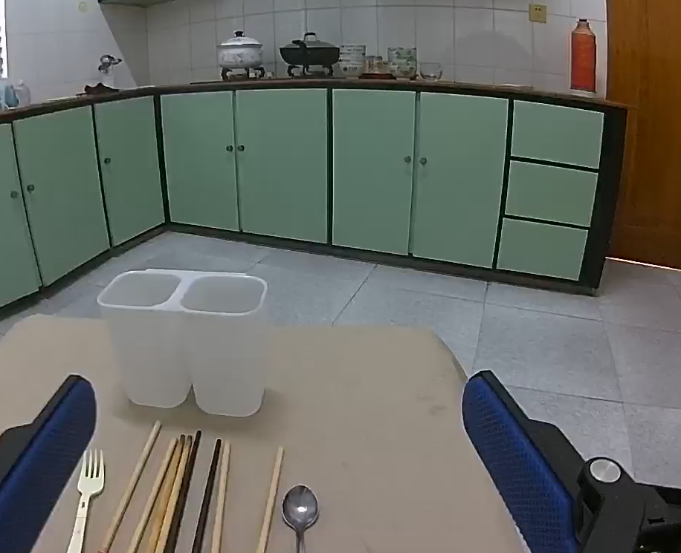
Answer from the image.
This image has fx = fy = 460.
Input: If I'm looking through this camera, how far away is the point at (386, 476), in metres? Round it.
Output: Estimated at 0.36 m.
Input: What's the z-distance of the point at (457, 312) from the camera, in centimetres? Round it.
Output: It's about 164 cm away.
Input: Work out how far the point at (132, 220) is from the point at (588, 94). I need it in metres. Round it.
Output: That's roughly 2.23 m.
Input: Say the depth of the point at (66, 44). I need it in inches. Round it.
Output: Roughly 76 in from the viewpoint.
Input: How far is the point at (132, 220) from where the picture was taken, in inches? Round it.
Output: It's 82 in away.
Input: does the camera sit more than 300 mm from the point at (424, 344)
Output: Yes
